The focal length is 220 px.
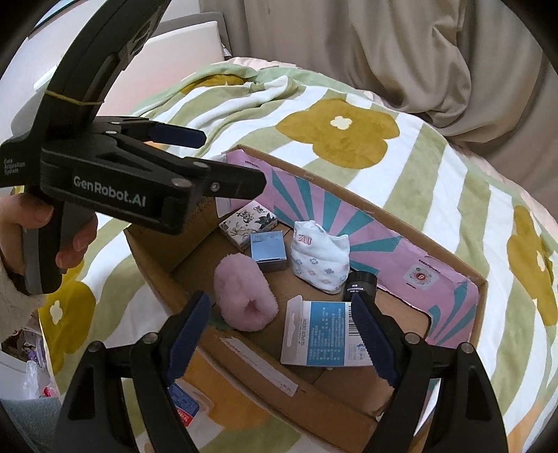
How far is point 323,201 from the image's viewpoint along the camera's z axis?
0.690 feet

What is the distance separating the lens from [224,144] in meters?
0.384

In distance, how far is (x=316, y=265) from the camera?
0.211 metres

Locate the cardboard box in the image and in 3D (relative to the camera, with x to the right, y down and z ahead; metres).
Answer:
[450, 269], at (0.149, 0.034, 0.140)

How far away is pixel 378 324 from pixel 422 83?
0.613 m

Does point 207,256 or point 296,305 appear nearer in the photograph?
point 296,305

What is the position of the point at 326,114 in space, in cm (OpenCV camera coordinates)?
(10.9, -25.9, 44.0)

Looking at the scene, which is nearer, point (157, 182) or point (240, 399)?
point (157, 182)

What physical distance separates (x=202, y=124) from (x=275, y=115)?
17.1 cm

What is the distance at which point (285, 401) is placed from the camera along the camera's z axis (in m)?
0.094

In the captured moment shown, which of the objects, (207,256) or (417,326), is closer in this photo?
(417,326)

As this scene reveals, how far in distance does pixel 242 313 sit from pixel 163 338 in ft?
0.344

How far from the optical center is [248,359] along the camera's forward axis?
12.8cm

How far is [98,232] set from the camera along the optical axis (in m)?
0.319

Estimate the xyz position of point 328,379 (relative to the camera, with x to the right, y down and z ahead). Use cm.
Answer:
(4.9, 14.8, 16.6)

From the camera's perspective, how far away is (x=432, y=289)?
0.543ft

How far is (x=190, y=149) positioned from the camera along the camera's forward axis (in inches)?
16.51

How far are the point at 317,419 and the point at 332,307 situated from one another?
113 mm
